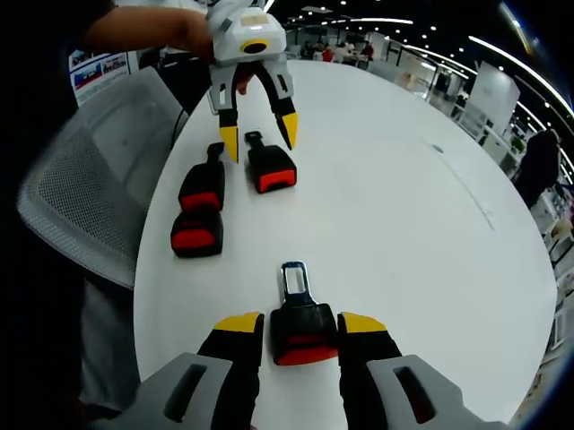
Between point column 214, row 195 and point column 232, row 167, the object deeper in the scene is point column 232, row 167.
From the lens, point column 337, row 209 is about 229 millimeters away.
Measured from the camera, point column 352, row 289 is 172 millimeters away.
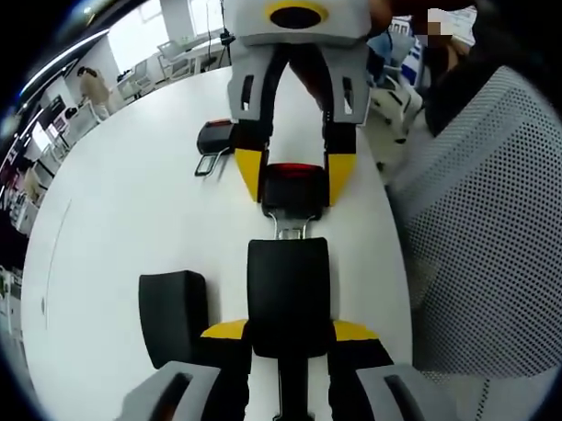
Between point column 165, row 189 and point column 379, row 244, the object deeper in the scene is point column 165, row 189.
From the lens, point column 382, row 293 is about 128 millimeters away.
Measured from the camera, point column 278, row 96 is 281 millimeters away.
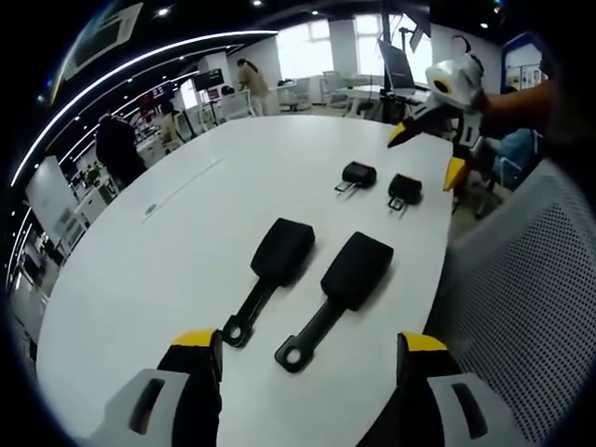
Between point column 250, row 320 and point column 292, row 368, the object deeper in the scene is point column 250, row 320.
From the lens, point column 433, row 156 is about 376 millimeters away.
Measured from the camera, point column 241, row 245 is 267 millimeters away.
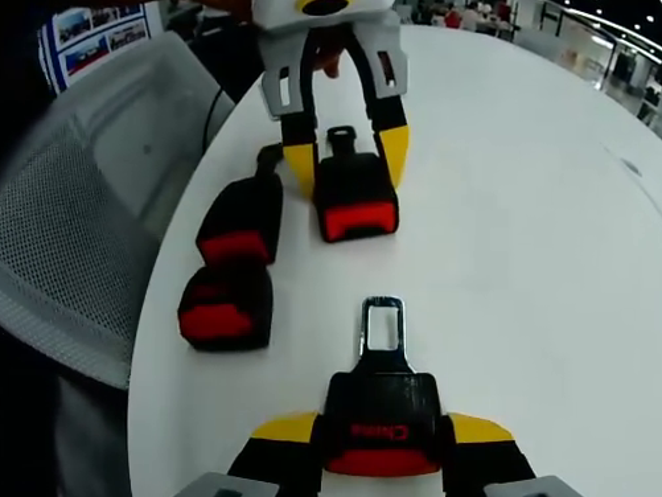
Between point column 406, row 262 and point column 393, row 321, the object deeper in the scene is point column 406, row 262.
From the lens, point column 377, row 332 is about 147 millimeters away.
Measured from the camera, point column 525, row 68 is 558 millimeters away.
